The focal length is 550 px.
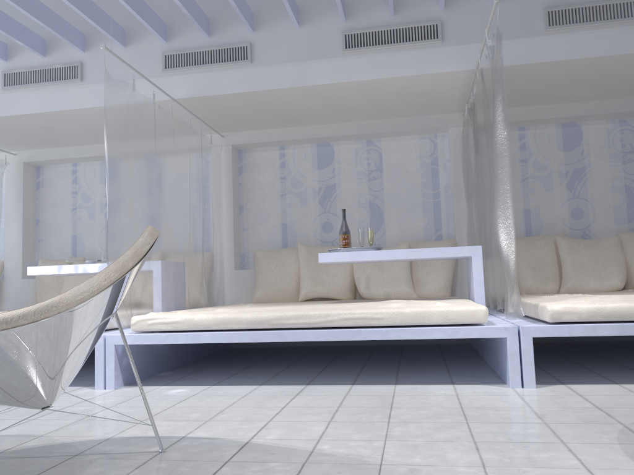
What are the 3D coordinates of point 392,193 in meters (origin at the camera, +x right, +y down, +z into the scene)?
(0.70, -0.41, 5.06)

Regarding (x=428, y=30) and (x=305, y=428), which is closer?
(x=305, y=428)

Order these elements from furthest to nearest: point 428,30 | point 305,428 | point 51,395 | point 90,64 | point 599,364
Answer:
point 90,64
point 428,30
point 599,364
point 305,428
point 51,395

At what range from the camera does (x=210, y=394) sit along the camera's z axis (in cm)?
278

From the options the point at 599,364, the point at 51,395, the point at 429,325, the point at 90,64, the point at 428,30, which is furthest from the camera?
the point at 90,64

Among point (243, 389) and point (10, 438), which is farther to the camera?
point (243, 389)

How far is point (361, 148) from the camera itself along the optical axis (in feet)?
16.9

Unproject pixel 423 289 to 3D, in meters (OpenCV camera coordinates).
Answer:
(0.89, 0.44, 4.59)

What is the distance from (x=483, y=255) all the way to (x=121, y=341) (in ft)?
7.55

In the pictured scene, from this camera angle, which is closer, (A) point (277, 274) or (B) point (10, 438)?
(B) point (10, 438)

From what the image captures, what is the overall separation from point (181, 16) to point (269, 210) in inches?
73.5

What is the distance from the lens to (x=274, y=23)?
162 inches

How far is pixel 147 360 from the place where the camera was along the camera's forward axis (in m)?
3.41

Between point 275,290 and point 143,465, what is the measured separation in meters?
3.13

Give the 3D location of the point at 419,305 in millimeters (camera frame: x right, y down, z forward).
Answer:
(571, 378, 3061)

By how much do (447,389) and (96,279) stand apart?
1830 mm

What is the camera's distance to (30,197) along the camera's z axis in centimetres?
563

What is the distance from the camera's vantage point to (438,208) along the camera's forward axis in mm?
4983

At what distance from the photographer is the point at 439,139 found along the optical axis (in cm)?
503

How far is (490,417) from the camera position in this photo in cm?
213

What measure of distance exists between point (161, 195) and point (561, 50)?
2924 millimetres

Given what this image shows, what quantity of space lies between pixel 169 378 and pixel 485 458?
221 cm

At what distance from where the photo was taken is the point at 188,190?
4.31 m
